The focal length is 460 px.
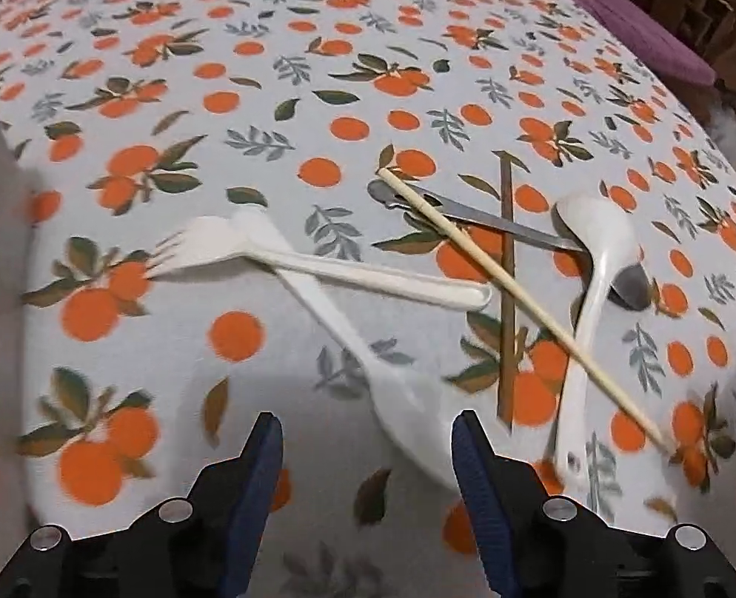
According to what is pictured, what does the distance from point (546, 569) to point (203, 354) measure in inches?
5.44

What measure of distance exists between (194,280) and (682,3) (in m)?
1.45

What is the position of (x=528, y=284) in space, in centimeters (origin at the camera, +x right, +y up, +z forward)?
(7.6, 0.7, 20.6)

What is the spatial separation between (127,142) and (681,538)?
0.28m

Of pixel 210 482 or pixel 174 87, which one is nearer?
pixel 210 482

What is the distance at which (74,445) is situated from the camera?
0.446 feet

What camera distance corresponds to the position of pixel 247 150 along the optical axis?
0.728 ft

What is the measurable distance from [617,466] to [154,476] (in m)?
0.18

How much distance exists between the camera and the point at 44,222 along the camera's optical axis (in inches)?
7.11

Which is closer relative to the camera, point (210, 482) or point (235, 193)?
point (210, 482)

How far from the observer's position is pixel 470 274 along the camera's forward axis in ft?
0.67

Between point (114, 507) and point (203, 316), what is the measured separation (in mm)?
82

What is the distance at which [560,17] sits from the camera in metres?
0.43

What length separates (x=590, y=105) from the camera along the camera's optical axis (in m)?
0.32

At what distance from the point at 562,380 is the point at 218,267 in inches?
6.11

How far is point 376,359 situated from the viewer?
175mm

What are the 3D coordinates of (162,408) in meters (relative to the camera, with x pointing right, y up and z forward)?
(-0.075, -0.040, 0.150)

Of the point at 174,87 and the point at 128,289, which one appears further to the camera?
the point at 174,87

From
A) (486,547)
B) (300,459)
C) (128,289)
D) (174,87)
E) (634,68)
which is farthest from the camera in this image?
(634,68)

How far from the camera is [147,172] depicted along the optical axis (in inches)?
8.03

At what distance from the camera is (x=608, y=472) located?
16.4 cm

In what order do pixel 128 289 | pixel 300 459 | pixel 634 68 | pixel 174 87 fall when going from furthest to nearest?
1. pixel 634 68
2. pixel 174 87
3. pixel 128 289
4. pixel 300 459

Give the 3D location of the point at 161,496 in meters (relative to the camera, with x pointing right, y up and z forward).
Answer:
(-0.071, -0.067, 0.135)
